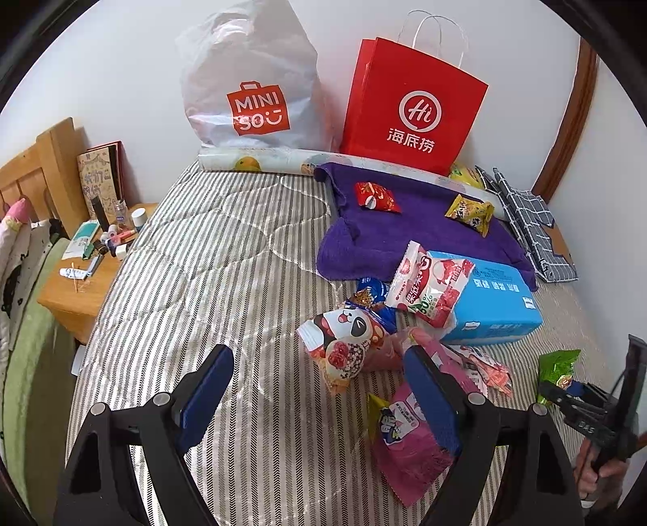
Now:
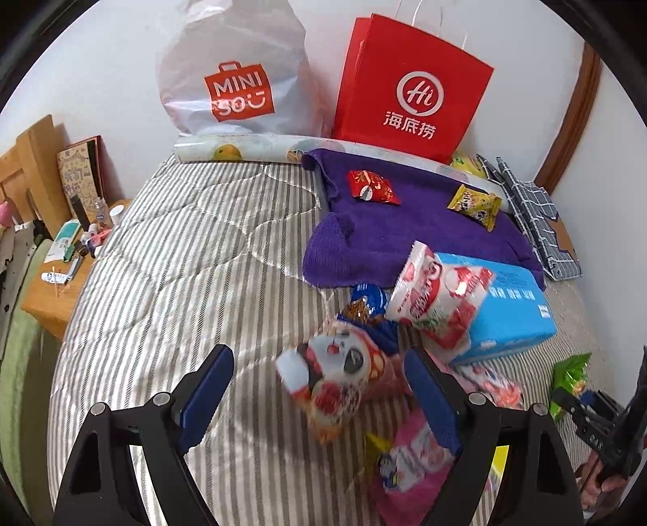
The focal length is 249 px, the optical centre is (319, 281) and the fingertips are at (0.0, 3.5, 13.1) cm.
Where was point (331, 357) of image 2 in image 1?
[341, 325]
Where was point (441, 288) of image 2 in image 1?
[430, 277]
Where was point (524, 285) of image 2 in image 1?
[509, 280]
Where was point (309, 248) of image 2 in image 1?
[322, 248]
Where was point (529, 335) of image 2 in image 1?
[514, 322]
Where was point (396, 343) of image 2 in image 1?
[395, 325]
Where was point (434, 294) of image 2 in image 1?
[424, 282]
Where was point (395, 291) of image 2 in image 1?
[393, 282]
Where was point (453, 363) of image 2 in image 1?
[443, 341]
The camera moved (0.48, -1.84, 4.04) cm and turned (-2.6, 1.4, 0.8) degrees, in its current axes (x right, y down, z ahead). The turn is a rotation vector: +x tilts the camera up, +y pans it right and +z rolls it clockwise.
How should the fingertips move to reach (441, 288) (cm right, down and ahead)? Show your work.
Same point in image 1: (430, 277)
Lens distortion: small
Without the rotation = (430, 277) rotated by (2.6, -1.4, -0.8) degrees = (423, 264)
Disparity in y = 264 - 288 = -24 px
Pixels from centre = 264 - 281 = -17 px
Depth = (focal length * move down - pixels from centre * move ahead) / disparity = (249 * (-1.84) - (-17) * 4.04) / (-24) = (-458.16 - (-68.68)) / (-24) = -389.48 / (-24) = 16.2 cm
Right of the camera ~ 8.7 cm
Down from the camera ~ 0.5 cm
Offset = (right, down, depth) - fingertips = (8.7, 0.5, 16.2) - (0.0, 3.5, 13.1) = (8.7, -3.0, 3.1) cm
Would the fingertips close on that exact spot? no
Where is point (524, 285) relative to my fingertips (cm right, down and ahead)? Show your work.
Same point in image 1: (509, 280)
Lens distortion: too large to triangulate
Depth by eye ~ 18.6 cm
Right of the camera ~ 20.5 cm
Down from the camera ~ 0.4 cm
Offset = (right, down, depth) - fingertips = (20.5, 0.4, 18.6) - (0.0, 3.5, 13.1) = (20.5, -3.1, 5.5) cm
Would the fingertips close on that exact spot? no
